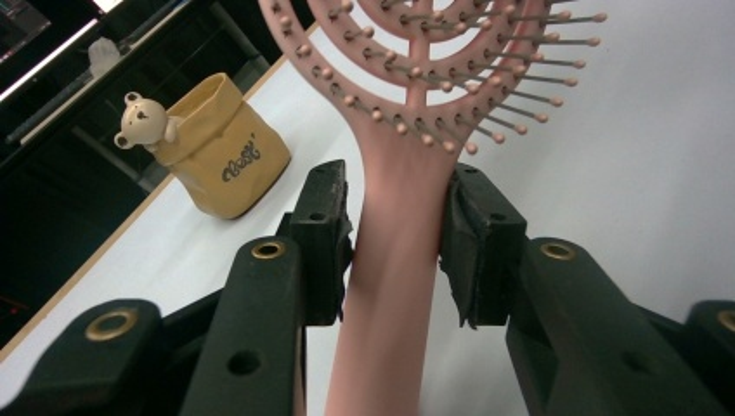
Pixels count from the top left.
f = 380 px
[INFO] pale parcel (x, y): no pale parcel in view
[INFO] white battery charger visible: nope
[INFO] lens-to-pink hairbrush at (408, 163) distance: 0.09m
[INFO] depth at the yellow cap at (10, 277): not in frame
